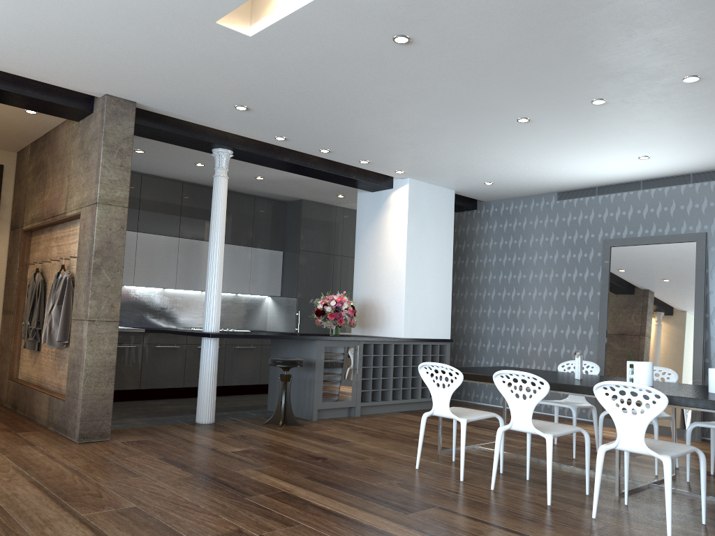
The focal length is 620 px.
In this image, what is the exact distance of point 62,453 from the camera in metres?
4.79

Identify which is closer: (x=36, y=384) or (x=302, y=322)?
(x=36, y=384)

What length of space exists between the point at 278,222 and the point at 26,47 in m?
5.54

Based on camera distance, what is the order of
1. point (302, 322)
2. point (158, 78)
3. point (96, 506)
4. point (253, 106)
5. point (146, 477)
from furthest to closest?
point (302, 322) > point (253, 106) > point (158, 78) > point (146, 477) > point (96, 506)

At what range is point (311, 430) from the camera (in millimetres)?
6272

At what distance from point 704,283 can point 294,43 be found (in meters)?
5.30

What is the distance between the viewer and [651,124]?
219 inches

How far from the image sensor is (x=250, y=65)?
4.67m

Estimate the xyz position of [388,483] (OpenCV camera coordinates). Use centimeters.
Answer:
(22, 150, 431)

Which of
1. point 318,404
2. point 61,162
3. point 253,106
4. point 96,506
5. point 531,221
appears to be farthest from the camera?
point 531,221

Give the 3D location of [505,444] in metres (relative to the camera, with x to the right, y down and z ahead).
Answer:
(1.43, 1.70, 5.97)

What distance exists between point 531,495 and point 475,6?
124 inches

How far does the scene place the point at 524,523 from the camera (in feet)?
11.6

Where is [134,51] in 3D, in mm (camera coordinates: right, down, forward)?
(-1625, -1574, 4511)

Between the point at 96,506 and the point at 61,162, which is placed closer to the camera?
the point at 96,506

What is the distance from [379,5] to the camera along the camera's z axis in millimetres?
3703

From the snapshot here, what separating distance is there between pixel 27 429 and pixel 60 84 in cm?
310

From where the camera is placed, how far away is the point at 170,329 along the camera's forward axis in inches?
334

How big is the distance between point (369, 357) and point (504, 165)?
2786 millimetres

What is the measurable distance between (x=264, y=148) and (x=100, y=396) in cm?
311

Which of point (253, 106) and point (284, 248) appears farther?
point (284, 248)

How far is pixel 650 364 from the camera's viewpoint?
459 cm

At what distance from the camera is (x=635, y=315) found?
7.40 metres
